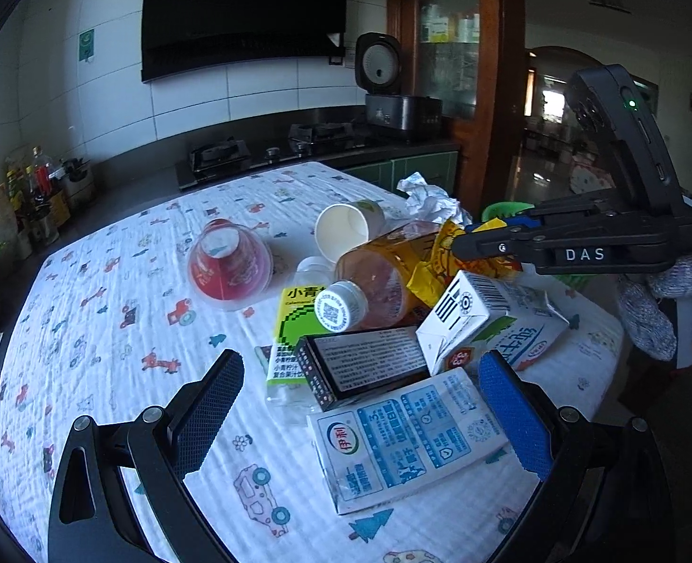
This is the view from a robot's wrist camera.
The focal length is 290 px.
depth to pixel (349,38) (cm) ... 107.0
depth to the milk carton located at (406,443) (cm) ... 14.5
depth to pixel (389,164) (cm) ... 97.3
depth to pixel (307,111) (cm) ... 119.8
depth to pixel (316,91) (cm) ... 117.1
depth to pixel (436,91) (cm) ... 116.3
